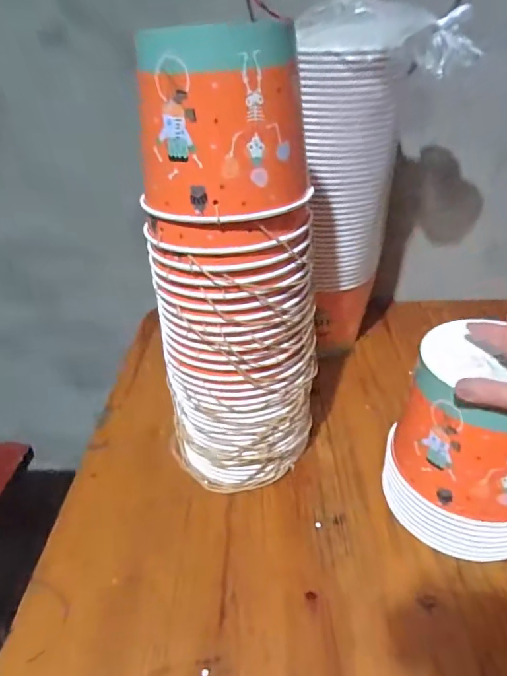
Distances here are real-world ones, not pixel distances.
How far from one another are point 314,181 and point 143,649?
530mm

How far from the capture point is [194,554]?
0.494 meters

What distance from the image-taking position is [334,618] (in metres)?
0.434

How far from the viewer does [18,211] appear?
35.52 inches

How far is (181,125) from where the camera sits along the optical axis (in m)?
0.368

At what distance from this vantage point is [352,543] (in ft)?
1.620

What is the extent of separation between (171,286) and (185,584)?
0.967 feet

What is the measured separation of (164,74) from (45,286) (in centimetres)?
74.1

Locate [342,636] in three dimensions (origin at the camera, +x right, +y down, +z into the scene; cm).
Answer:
(7.9, 26.6, 42.1)

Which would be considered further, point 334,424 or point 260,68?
point 334,424

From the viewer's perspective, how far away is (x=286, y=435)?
540 millimetres

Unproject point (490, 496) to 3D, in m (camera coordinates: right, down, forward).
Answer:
(0.213, 0.143, 0.426)

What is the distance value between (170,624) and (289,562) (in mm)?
127

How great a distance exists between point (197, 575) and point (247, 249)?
1.069 ft

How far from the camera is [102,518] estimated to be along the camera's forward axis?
0.533 metres

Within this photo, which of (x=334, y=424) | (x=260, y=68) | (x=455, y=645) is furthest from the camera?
(x=334, y=424)

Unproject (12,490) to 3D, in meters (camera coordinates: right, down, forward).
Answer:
(-0.486, 0.307, 0.955)

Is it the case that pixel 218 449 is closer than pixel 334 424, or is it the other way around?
pixel 218 449

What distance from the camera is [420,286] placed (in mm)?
893

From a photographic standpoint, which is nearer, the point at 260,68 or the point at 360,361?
the point at 260,68

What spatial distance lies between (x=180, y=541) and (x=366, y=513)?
0.205 meters

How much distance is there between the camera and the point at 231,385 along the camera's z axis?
1.600 ft

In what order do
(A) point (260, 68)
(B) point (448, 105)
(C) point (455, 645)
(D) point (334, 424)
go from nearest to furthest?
1. (A) point (260, 68)
2. (C) point (455, 645)
3. (D) point (334, 424)
4. (B) point (448, 105)
